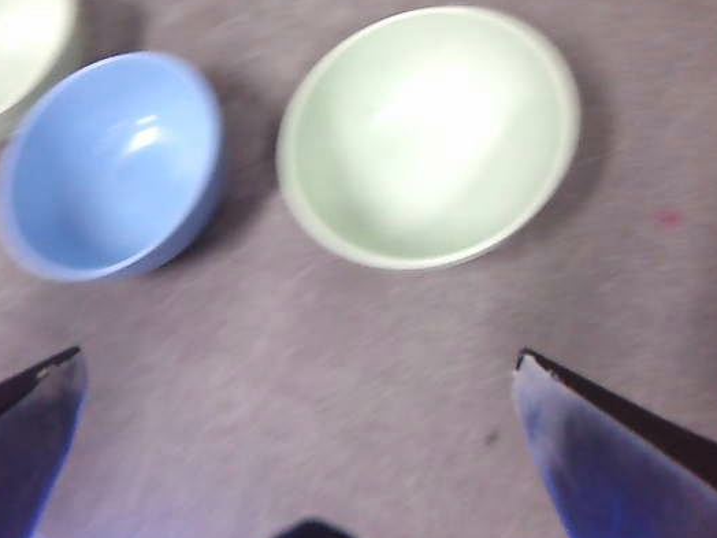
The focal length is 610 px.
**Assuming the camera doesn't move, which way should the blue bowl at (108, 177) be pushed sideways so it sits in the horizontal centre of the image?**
right

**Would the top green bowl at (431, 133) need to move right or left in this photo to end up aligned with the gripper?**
left

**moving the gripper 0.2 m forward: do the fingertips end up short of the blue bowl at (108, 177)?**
yep

